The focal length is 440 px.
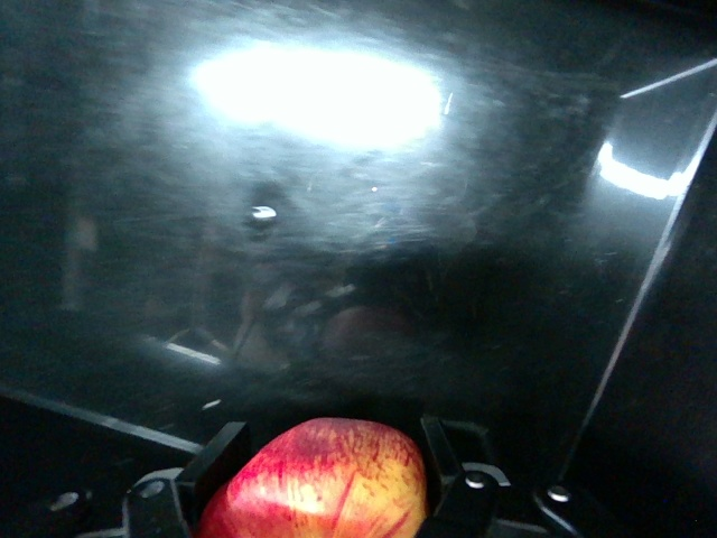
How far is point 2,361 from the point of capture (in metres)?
0.188

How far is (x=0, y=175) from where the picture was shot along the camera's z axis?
6.71 inches

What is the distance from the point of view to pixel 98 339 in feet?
0.594

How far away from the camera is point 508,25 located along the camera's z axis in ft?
0.471

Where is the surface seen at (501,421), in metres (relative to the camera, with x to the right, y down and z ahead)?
(0.056, 0.059, 0.172)

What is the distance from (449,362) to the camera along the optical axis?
169 mm

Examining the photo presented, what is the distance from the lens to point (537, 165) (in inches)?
5.97

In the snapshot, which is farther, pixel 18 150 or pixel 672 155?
pixel 18 150

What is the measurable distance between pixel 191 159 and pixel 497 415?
0.154m

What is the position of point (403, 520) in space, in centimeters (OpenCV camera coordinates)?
(1.1, 6.3, 11.1)

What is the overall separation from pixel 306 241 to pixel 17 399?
0.493 feet

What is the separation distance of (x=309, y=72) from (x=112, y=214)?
95 mm

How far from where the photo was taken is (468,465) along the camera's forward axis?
127 mm

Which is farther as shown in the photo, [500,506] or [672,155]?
[672,155]

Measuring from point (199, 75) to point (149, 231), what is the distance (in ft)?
0.208

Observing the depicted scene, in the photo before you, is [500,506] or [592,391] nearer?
[500,506]

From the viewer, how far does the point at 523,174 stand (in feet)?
0.501

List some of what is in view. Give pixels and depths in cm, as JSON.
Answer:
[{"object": "apple", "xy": [318, 483], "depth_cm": 11.3}]
